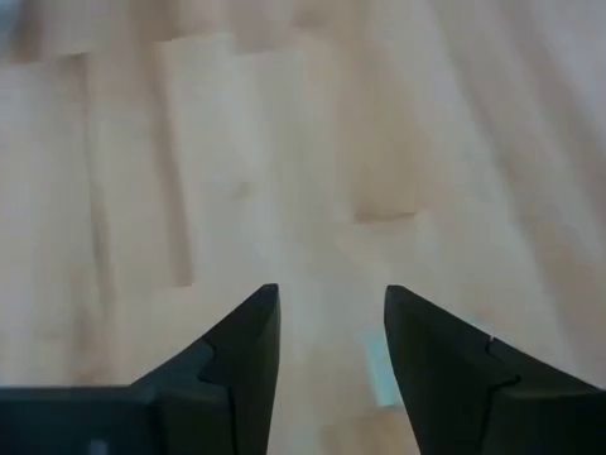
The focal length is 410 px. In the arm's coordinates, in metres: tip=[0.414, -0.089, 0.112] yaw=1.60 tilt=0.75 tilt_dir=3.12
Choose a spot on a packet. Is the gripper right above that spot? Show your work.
Packet: at (376, 374)
Going straight down, the gripper lands at: (309, 350)
Error right in the image ~ 0.033 m
Error up in the image ~ -0.012 m
Image right, in the arm's axes = (cos(yaw), sin(yaw)) = (cos(1.60), sin(1.60)) = (-0.029, 1.000)
Image up, in the arm's axes = (-sin(yaw), cos(yaw)) = (-1.000, -0.029)
Move = error right * image right + error up * image up = 0.033 * (-0.029, 1.000) + (-0.012) * (-1.000, -0.029) = (0.011, 0.033) m
New position = tip + move = (0.414, -0.089) + (0.011, 0.033) = (0.425, -0.056) m
Length of the move = sqrt(0.011**2 + 0.033**2) = 0.035 m
Lined up (within 0.02 m)? 0.035 >= 0.02, so no
